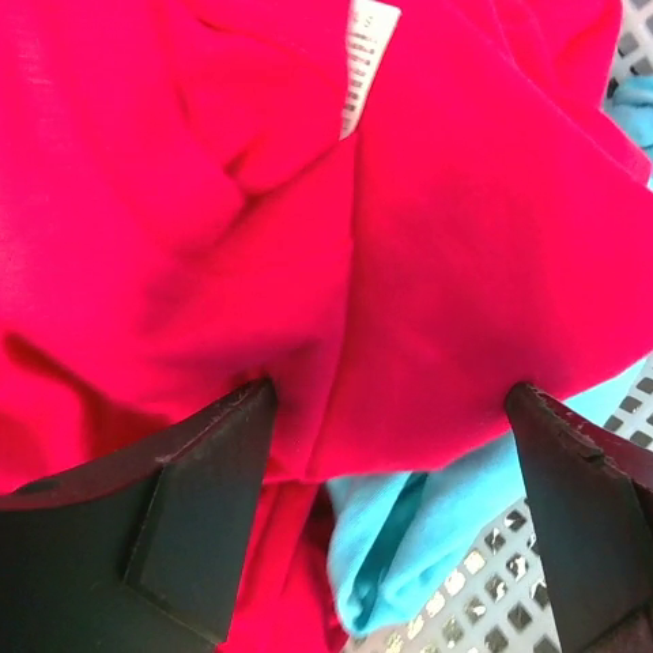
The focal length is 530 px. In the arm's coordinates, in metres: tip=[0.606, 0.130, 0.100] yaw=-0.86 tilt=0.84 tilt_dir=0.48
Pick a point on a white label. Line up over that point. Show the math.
White label: at (372, 48)
Spot straight below the gripper: (392, 400)
Offset right in the image ≈ -0.013 m
Offset up in the image ≈ 0.081 m
Image right, in the arm's axes = (cos(yaw), sin(yaw)) = (cos(-0.86), sin(-0.86)) = (0.652, -0.758)
Image up, in the arm's axes = (-sin(yaw), cos(yaw)) = (0.758, 0.652)
Move = offset right × image right + offset up × image up = -0.013 × (0.652, -0.758) + 0.081 × (0.758, 0.652) = (0.053, 0.063) m
New position = tip + move = (0.606, 0.130) + (0.053, 0.063) = (0.659, 0.193) m
Distance to move = √(0.053² + 0.063²) = 0.082 m
Lined up already (within 0.02 m)? 0.082 ≥ 0.02, so no
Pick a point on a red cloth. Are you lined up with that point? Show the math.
Red cloth: at (177, 234)
Spot straight below the gripper: (392, 400)
Offset right in the image ≈ -0.054 m
Offset up in the image ≈ 0.041 m
Image right, in the arm's axes = (cos(yaw), sin(yaw)) = (cos(-0.86), sin(-0.86)) = (0.652, -0.758)
Image up, in the arm's axes = (-sin(yaw), cos(yaw)) = (0.758, 0.652)
Move = offset right × image right + offset up × image up = -0.054 × (0.652, -0.758) + 0.041 × (0.758, 0.652) = (-0.004, 0.068) m
New position = tip + move = (0.606, 0.130) + (-0.004, 0.068) = (0.602, 0.198) m
Distance to move = √((-0.004)² + 0.068²) = 0.068 m
Lined up (within 0.02 m)? 0.068 ≥ 0.02, so no
